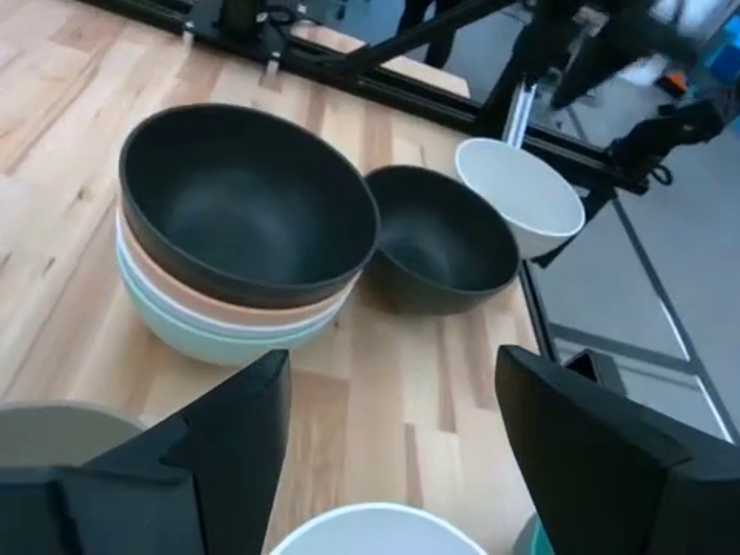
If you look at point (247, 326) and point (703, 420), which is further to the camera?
point (703, 420)

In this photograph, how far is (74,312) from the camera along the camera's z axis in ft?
1.074

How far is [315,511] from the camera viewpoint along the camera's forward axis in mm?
303

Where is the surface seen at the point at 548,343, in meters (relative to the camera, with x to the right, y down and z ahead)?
(0.171, 0.063, 0.489)

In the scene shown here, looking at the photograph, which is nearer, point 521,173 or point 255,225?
point 255,225

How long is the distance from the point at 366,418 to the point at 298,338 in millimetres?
100

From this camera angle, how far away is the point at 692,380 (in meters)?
1.820

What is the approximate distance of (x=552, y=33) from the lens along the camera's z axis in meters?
0.619

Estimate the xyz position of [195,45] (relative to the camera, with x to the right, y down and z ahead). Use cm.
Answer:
(-22.1, -29.2, 61.7)

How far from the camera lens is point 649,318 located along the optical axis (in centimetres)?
196.3

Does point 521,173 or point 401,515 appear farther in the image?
point 521,173

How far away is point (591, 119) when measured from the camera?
2.989m

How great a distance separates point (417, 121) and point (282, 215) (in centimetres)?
40.4

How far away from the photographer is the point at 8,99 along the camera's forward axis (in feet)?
1.428

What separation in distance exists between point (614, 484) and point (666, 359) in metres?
2.065

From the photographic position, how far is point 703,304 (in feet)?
7.149

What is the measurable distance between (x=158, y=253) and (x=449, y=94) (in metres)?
0.588
